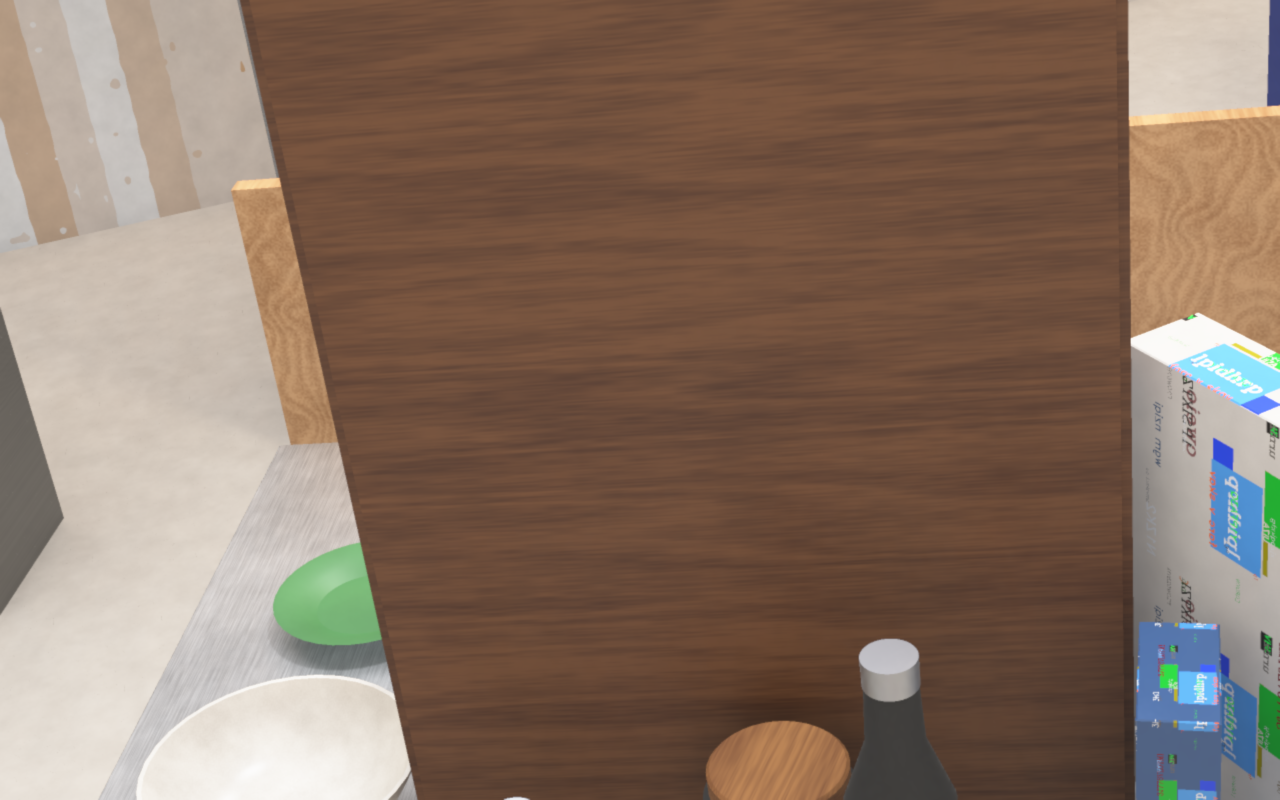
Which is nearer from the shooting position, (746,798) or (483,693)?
(746,798)

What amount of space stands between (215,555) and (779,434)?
2282 millimetres

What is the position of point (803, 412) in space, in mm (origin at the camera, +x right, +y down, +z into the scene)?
(89, 7, 1114)

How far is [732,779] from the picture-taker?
115.8 cm

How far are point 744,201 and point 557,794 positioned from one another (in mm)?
414

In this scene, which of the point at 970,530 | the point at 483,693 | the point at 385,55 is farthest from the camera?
the point at 483,693

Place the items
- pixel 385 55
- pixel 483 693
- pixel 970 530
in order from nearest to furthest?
pixel 385 55
pixel 970 530
pixel 483 693

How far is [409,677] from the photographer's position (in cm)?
122.9

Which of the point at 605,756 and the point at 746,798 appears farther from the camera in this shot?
the point at 605,756

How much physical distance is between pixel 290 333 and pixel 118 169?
2.83m

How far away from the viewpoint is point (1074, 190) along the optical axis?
103.7cm

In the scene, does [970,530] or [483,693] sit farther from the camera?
[483,693]

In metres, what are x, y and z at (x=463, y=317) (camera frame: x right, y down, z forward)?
(-0.095, -0.044, 1.106)

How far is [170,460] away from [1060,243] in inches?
107.01

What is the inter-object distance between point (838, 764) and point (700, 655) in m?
0.10

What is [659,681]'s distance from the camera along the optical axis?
121.2 centimetres

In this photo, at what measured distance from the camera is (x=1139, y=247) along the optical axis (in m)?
1.68

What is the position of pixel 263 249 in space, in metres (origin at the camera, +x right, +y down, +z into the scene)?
(-0.324, -0.129, 1.768)

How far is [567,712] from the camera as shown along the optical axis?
123.0 cm

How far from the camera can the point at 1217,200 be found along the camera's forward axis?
5.415 ft

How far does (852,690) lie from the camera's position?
1202 mm

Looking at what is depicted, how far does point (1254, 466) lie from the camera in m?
1.07

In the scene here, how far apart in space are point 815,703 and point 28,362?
3.06 m
